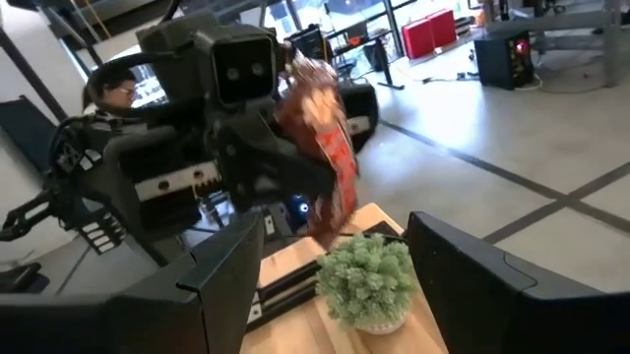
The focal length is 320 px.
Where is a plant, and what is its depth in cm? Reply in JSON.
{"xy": [366, 284], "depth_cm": 42.9}
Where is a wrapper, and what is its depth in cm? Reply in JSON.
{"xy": [311, 114], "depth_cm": 13.7}
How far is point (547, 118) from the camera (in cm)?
241.5
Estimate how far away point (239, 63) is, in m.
0.213
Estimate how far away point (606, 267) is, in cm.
128.5
